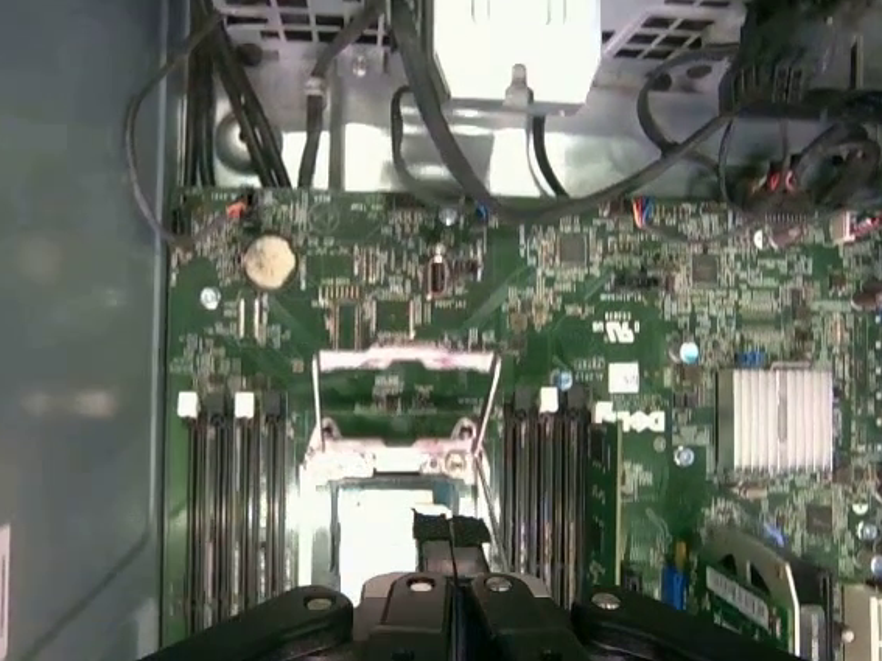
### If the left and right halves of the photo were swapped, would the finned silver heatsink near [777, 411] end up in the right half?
no

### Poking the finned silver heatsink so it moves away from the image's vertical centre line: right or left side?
left

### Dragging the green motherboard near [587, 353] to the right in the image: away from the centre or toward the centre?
away from the centre

